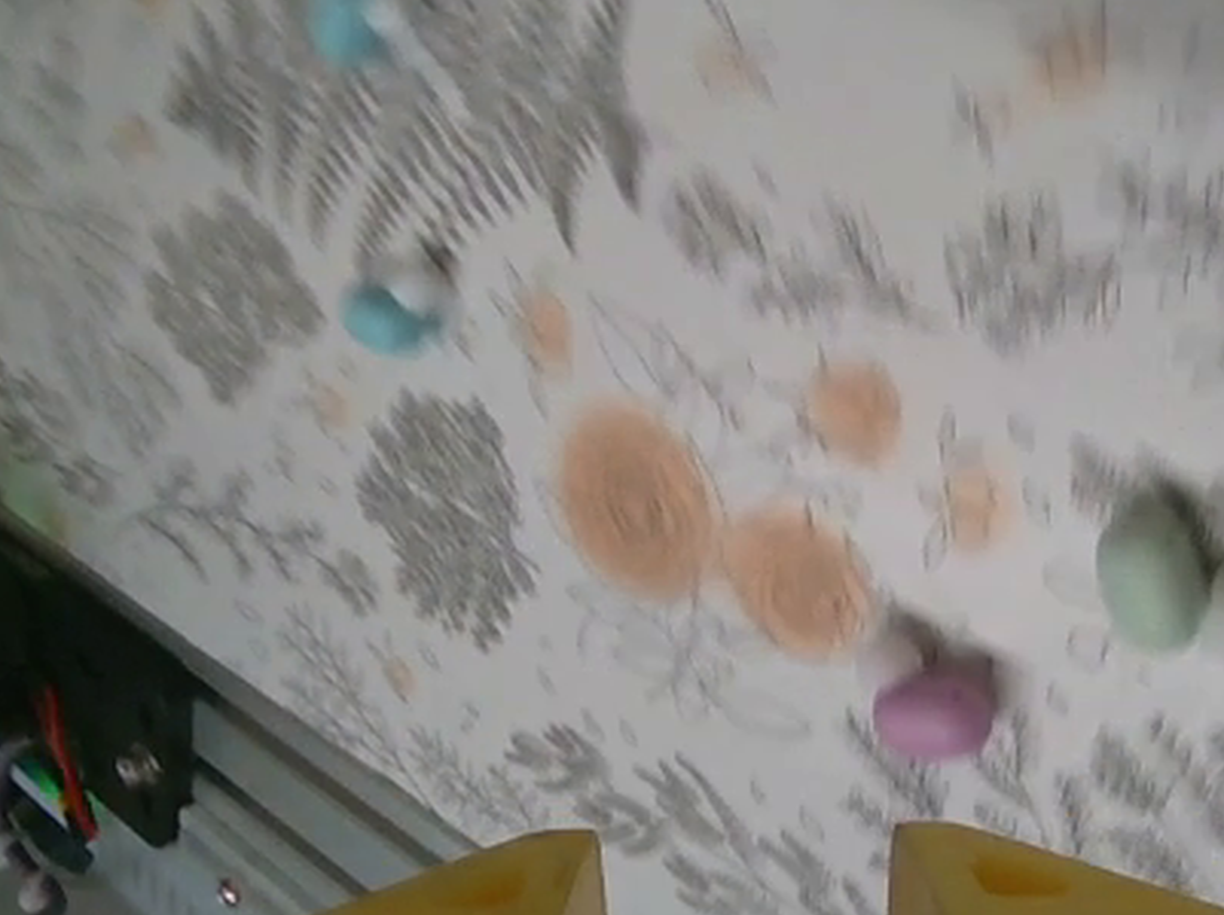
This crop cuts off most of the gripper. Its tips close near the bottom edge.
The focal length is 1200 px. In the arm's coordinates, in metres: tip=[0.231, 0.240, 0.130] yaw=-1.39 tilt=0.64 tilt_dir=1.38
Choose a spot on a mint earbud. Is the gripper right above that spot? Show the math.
Mint earbud: at (1149, 565)
Where the gripper would land: (1160, 514)
Gap right in the picture: about 0.000 m
Gap up in the picture: about -0.008 m
Picture right, in the arm's axes = (cos(yaw), sin(yaw)) = (cos(-1.39), sin(-1.39)) = (0.180, -0.984)
Picture up, in the arm's axes = (-sin(yaw), cos(yaw)) = (0.984, 0.180)
Move = gap right * picture right + gap up * picture up = 0.000 * (0.180, -0.984) + (-0.008) * (0.984, 0.180) = (-0.008, -0.001) m
Goal = tip + move = (0.231, 0.240) + (-0.008, -0.001) = (0.223, 0.239) m
Distance to move = sqrt((-0.008)^2 + (-0.001)^2) = 0.008 m
Lined up (within 0.02 m)? 0.008 < 0.02, so yes
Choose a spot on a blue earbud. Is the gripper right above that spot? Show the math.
Blue earbud: at (389, 315)
Where the gripper would land: (1160, 514)
Gap right in the picture: about -0.164 m
Gap up in the picture: about 0.023 m
Picture right, in the arm's axes = (cos(yaw), sin(yaw)) = (cos(-1.39), sin(-1.39)) = (0.180, -0.984)
Picture up, in the arm's axes = (-sin(yaw), cos(yaw)) = (0.984, 0.180)
Move = gap right * picture right + gap up * picture up = -0.164 * (0.180, -0.984) + 0.023 * (0.984, 0.180) = (-0.007, 0.166) m
Goal = tip + move = (0.231, 0.240) + (-0.007, 0.166) = (0.224, 0.406) m
Distance to move = sqrt((-0.007)^2 + 0.166^2) = 0.166 m
Lined up (within 0.02 m)? 0.166 >= 0.02, so no
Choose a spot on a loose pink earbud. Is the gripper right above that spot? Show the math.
Loose pink earbud: at (932, 706)
Where the gripper would land: (1160, 514)
Gap right in the picture: about -0.034 m
Gap up in the picture: about -0.038 m
Picture right, in the arm's axes = (cos(yaw), sin(yaw)) = (cos(-1.39), sin(-1.39)) = (0.180, -0.984)
Picture up, in the arm's axes = (-sin(yaw), cos(yaw)) = (0.984, 0.180)
Move = gap right * picture right + gap up * picture up = -0.034 * (0.180, -0.984) + (-0.038) * (0.984, 0.180) = (-0.044, 0.027) m
Goal = tip + move = (0.231, 0.240) + (-0.044, 0.027) = (0.187, 0.267) m
Distance to move = sqrt((-0.044)^2 + 0.027^2) = 0.052 m
Lined up (within 0.02 m)? 0.052 >= 0.02, so no
